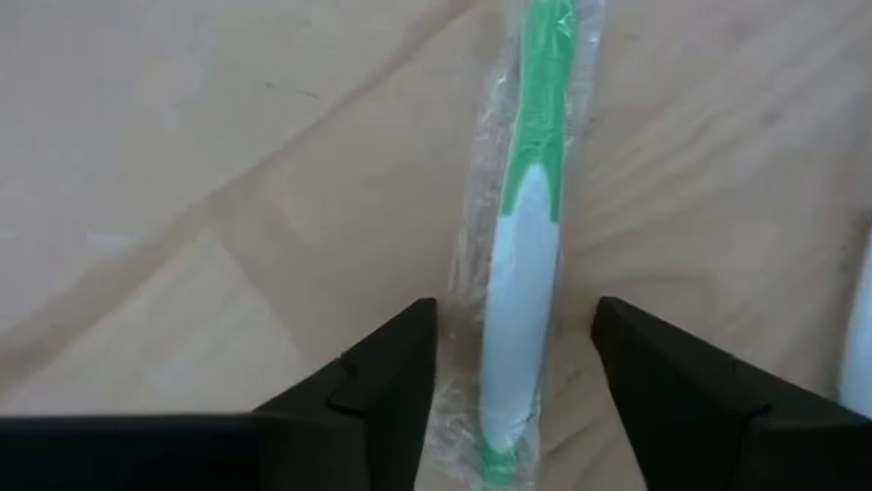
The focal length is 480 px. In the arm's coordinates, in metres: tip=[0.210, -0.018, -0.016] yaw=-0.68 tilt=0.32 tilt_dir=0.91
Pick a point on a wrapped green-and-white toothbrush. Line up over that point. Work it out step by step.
Wrapped green-and-white toothbrush: pixel (521, 240)
Where the gripper would land: (518, 314)
Error right in the image ≈ 0.000 m
Error up in the image ≈ 0.018 m
Image right, in the arm's axes = (cos(yaw), sin(yaw)) = (cos(-0.68), sin(-0.68)) = (0.778, -0.629)
Image up, in the arm's axes = (-sin(yaw), cos(yaw)) = (0.629, 0.778)
Move = error right × image right + error up × image up = 0.000 × (0.778, -0.629) + 0.018 × (0.629, 0.778) = (0.011, 0.014) m
New position = tip + move = (0.210, -0.018) + (0.011, 0.014) = (0.221, -0.004) m
Distance to move = √(0.011² + 0.014²) = 0.018 m
Lined up already (within 0.02 m)? 0.018 < 0.02, so yes
